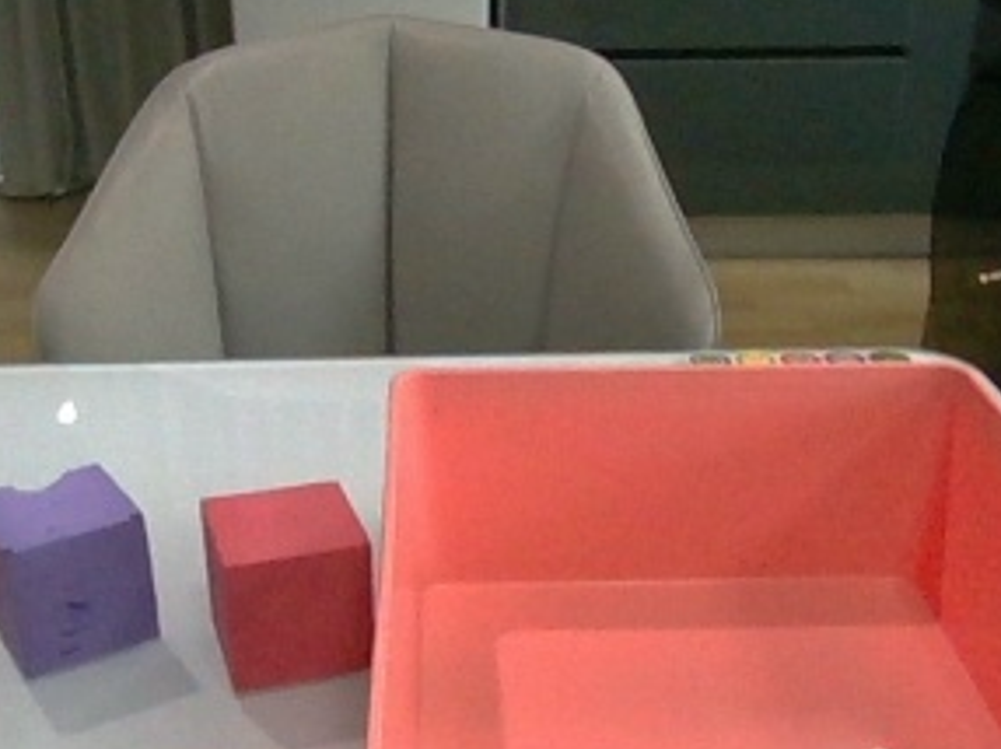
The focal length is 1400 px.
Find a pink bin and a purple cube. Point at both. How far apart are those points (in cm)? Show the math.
Pink bin: at (803, 729), depth ≈ 53.7 cm
Purple cube: at (64, 554), depth ≈ 56.1 cm
Gap across the image ≈ 29.8 cm
Depth gap = 56.1 − 53.7 = 2.4 cm
Distance = √(gap across the image² + depth gap²) = √(29.8² + 2.4²) = 29.9 cm
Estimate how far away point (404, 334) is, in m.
1.102
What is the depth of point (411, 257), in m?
1.082
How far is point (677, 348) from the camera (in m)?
0.963
